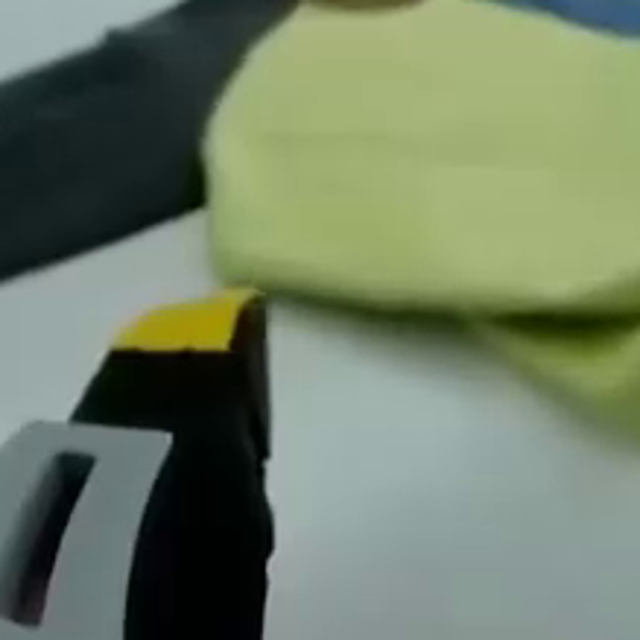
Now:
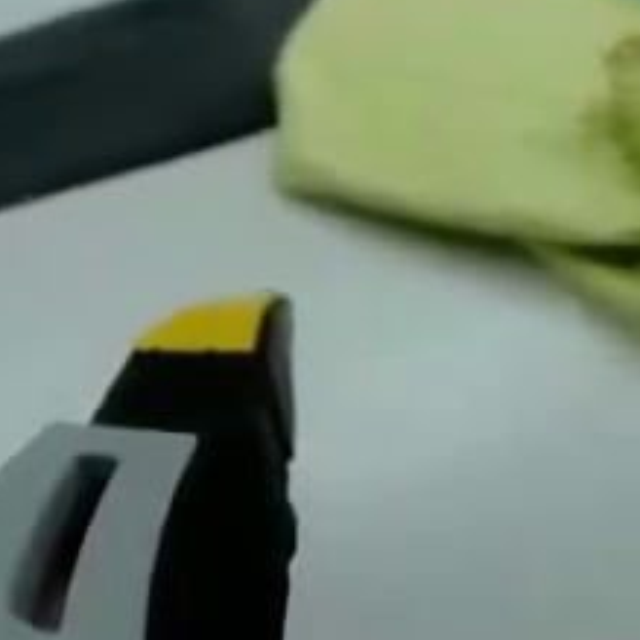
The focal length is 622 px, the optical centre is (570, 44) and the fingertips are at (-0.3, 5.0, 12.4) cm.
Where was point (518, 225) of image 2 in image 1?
[474, 298]
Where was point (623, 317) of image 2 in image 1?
[598, 397]
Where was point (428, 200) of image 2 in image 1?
[374, 277]
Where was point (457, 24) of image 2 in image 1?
[396, 75]
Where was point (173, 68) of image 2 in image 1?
[103, 142]
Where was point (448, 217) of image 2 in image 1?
[397, 296]
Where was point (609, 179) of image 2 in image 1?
[569, 237]
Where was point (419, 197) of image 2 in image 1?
[364, 274]
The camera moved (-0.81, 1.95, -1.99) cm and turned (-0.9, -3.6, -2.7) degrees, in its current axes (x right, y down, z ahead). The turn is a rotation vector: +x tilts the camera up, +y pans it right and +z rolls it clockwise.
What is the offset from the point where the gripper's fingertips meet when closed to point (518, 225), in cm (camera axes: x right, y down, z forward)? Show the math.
In image 1: (474, 298)
Lens distortion: too large to triangulate
Estimated depth ≈ 23.1 cm
Right of the camera ≈ -2.0 cm
Down from the camera ≈ 6.9 cm
Offset = (right, down, depth) − fingertips = (-2.0, 6.9, 23.1) − (-0.3, 5.0, 12.4) = (-1.7, 1.9, 10.7) cm
Would the fingertips close on that exact spot? no
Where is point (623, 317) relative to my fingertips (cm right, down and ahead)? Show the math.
In image 1: (598, 397)
Lens distortion: too large to triangulate
Estimated depth ≈ 21.9 cm
Right of the camera ≈ 2.0 cm
Down from the camera ≈ 10.3 cm
Offset = (right, down, depth) − fingertips = (2.0, 10.3, 21.9) − (-0.3, 5.0, 12.4) = (2.3, 5.3, 9.5) cm
Would the fingertips close on that exact spot? no
